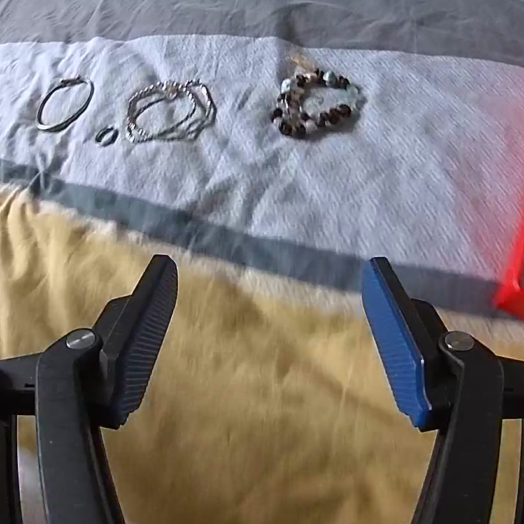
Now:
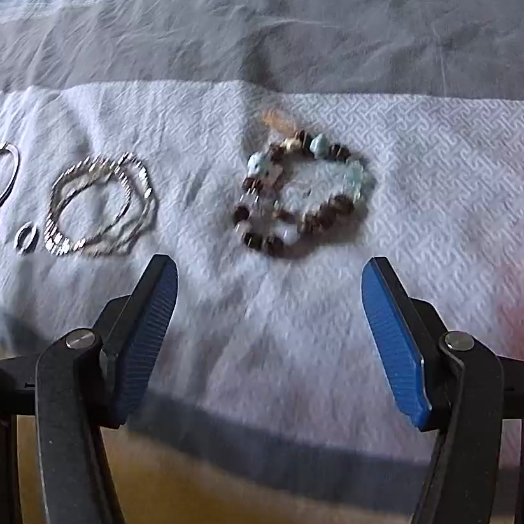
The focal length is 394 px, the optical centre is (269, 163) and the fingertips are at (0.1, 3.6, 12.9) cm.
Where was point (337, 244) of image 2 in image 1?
[340, 132]
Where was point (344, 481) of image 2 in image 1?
[348, 275]
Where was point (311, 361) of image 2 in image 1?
[323, 197]
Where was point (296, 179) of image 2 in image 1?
[313, 96]
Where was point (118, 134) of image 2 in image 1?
[181, 68]
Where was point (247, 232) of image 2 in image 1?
[281, 124]
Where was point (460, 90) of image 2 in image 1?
[425, 50]
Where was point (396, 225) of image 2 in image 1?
[378, 122]
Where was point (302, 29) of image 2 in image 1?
[318, 7]
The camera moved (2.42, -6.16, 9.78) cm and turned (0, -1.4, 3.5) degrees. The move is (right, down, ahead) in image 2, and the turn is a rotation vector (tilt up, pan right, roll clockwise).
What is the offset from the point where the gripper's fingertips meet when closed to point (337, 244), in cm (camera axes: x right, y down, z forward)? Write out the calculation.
Match in image 1: (340, 132)
Lens distortion: small
With the camera's turn undone = (340, 132) rotated by (0, 1.4, -3.5) degrees = (348, 127)
Shift in y = 127 - 244 = -117 px
Pixels from centre = 127 - 163 = -36 px
Depth = (focal length * move down - pixels from centre * move ahead) / shift = (394 * (-6.16) - (-36) * 9.78) / (-117) = (-2427.04 - (-352.08)) / (-117) = -2074.96 / (-117) = 17.7 cm
Right of the camera: about 3.2 cm
Down from the camera: about 3.8 cm
Offset = (right, down, depth) - fingertips = (3.2, 3.8, 17.7) - (0.1, 3.6, 12.9) = (3.1, 0.2, 4.8) cm
If I closed now, would that point be between the fingertips? no
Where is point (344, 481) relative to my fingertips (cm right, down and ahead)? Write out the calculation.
Match in image 1: (348, 275)
Lens distortion: too large to triangulate
Depth by eye: about 11.1 cm
Right of the camera: about 2.9 cm
Down from the camera: about 12.1 cm
Offset = (right, down, depth) - fingertips = (2.9, 12.1, 11.1) - (0.1, 3.6, 12.9) = (2.8, 8.5, -1.8) cm
If I closed now, would that point be between the fingertips? no
